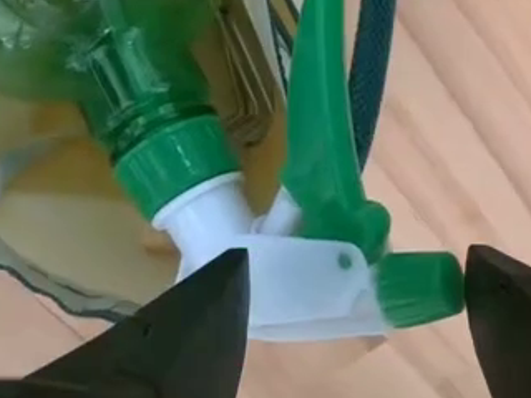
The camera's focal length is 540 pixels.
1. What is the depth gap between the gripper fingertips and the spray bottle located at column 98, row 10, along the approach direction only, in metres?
0.039 metres
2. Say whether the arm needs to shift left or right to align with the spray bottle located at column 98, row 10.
Left
